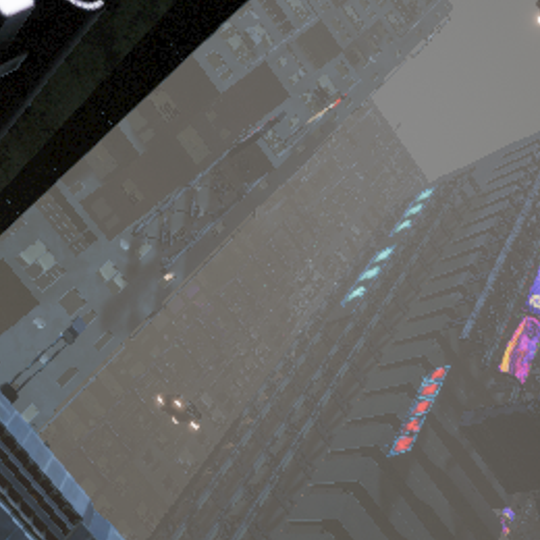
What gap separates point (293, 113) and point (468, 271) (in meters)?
20.2

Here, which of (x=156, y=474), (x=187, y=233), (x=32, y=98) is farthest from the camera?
(x=156, y=474)

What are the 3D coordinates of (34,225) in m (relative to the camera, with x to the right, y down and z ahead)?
(-12.59, -2.40, 33.70)

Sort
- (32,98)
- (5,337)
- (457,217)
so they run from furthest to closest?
(457,217), (5,337), (32,98)

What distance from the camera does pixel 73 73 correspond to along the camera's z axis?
6661mm

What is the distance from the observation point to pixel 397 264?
60589 mm

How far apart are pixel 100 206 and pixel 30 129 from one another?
36430 mm

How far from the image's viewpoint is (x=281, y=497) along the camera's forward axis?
1639 inches

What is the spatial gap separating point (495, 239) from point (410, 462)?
23.5 m

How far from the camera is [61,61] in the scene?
6033mm

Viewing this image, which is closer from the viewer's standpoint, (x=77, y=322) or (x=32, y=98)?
(x=32, y=98)

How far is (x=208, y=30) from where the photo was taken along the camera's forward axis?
18.7ft

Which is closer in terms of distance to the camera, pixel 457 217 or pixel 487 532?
pixel 487 532

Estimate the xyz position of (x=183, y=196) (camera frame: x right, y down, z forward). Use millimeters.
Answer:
(-5660, -4681, 41836)

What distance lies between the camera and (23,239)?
33026 millimetres

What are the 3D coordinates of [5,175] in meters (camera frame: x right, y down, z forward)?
(-3.43, -1.23, 8.12)

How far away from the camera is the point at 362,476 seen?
135 feet

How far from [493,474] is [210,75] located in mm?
33747

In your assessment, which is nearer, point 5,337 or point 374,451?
point 5,337

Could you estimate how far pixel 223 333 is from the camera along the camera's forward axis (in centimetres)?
7400

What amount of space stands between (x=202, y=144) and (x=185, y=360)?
100 ft

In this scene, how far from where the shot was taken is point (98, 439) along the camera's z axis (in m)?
59.3

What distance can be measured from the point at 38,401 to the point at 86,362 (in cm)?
343
